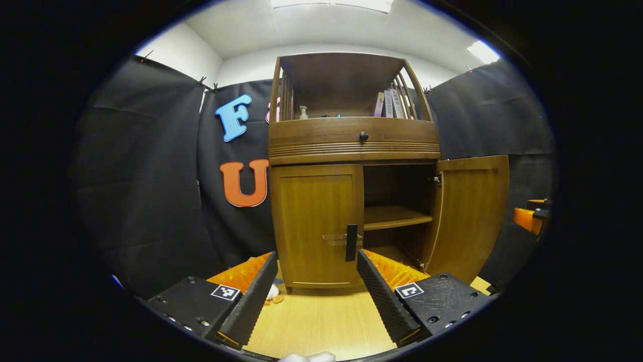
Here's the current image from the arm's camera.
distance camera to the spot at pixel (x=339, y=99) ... 0.700 m
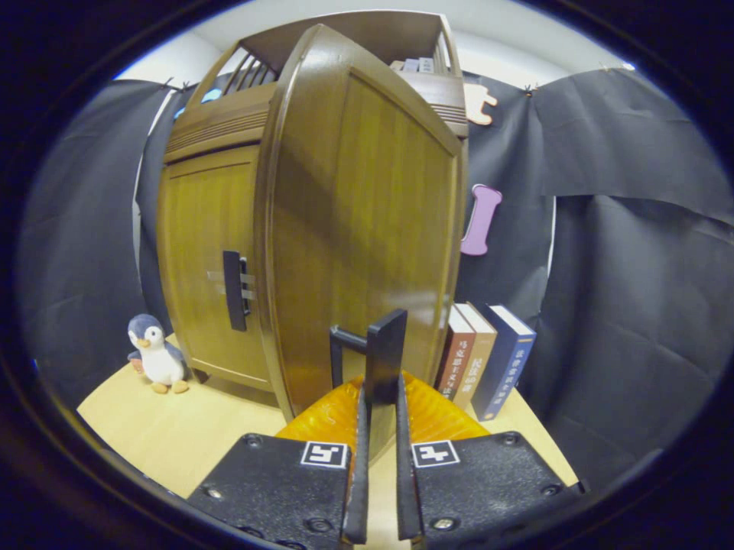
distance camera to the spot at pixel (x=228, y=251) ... 0.317 m
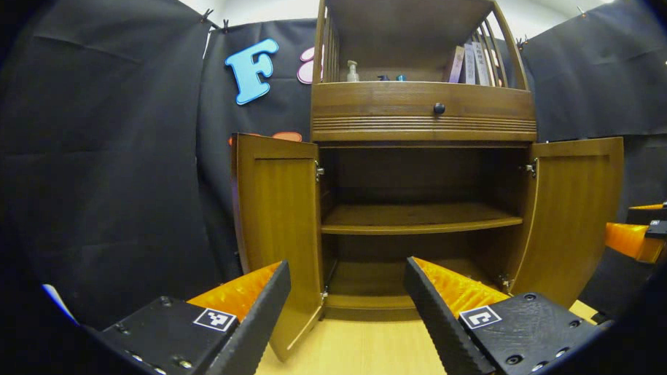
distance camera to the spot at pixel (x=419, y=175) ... 0.763 m
